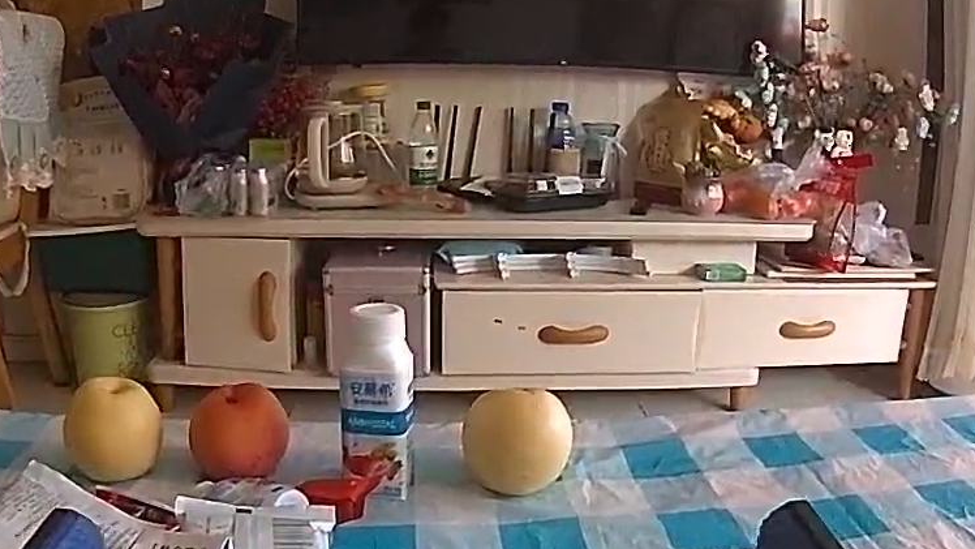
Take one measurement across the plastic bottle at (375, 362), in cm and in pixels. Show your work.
True span ≈ 11.6 cm
Endpoints: (375, 303), (375, 466)
Span in the image = 466 - 303 = 163 px
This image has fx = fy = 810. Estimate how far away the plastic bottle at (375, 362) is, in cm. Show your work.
Depth = focal length × true span / span in the image = 810 × 11.6 / 163 = 57.6 cm
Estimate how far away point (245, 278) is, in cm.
164.8
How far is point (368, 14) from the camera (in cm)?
175.7
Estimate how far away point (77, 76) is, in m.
1.818
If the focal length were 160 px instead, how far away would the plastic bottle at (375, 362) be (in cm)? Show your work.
Depth = focal length × true span / span in the image = 160 × 11.6 / 163 = 11.4 cm
